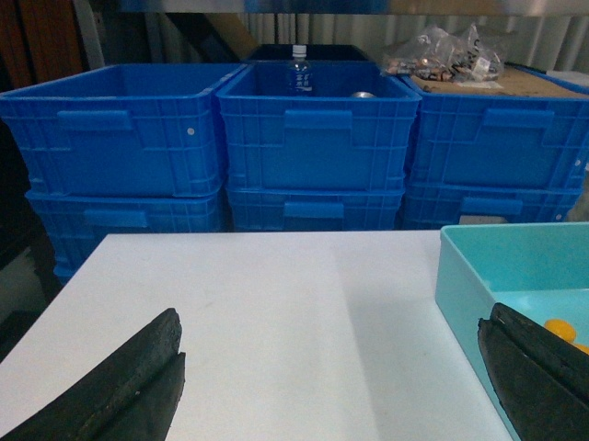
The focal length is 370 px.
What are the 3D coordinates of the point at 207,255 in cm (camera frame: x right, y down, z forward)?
(-14.1, 3.8, 55.2)

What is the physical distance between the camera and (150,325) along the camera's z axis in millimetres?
91

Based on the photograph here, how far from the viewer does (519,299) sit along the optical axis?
46.6 cm

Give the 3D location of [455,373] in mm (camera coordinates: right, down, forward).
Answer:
(153, 144, 373)

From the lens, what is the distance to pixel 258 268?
52.6 centimetres

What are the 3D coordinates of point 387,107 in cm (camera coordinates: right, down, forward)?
(12.7, -18.3, 55.5)

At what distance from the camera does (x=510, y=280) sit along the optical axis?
1.540ft

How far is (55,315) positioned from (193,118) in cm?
31.0

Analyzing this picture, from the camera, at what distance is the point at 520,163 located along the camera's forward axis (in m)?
0.630

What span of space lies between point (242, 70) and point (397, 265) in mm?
539

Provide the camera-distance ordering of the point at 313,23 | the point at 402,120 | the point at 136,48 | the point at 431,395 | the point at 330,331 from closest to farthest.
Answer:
the point at 431,395 → the point at 330,331 → the point at 402,120 → the point at 136,48 → the point at 313,23

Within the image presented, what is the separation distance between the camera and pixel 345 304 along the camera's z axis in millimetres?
463

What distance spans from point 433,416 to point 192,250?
1.283ft

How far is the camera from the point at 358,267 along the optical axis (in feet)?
1.735

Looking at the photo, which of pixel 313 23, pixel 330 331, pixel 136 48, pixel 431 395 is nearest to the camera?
pixel 431 395

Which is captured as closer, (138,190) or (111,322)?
(111,322)

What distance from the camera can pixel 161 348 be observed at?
8.6 cm

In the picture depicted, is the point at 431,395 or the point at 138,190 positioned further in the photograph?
the point at 138,190

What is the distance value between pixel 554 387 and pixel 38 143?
67.3 centimetres

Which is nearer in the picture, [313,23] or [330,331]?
[330,331]

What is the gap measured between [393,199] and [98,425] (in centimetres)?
60.8

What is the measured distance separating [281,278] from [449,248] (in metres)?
0.221

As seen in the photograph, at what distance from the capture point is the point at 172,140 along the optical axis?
1.785ft
